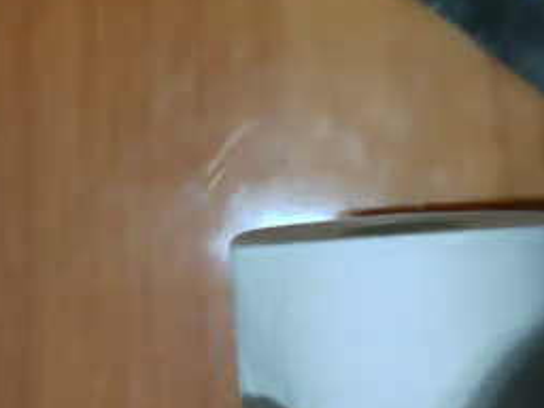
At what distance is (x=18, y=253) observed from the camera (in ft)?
1.19

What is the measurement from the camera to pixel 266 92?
13.68 inches

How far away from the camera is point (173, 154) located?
1.157 ft

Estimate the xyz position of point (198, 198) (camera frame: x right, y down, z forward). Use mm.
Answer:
(-27, -2, 351)

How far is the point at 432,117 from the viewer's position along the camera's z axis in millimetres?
338

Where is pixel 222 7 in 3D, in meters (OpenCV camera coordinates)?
(-0.018, -0.071, 0.351)

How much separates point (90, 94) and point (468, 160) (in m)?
0.14

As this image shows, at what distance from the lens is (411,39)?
0.34 meters

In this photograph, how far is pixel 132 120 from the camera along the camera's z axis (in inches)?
14.00

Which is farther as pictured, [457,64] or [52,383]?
[52,383]

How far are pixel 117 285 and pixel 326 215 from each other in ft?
0.27

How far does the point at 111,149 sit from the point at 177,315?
6.6 centimetres

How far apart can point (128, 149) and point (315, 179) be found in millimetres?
71

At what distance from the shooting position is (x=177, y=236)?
13.86 inches

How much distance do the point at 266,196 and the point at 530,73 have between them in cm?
10.0

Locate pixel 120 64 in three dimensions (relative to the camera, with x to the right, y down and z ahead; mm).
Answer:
(-56, -52, 357)

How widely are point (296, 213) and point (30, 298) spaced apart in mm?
106

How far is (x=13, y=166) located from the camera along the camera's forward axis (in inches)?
14.28

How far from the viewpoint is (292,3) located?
34.7cm
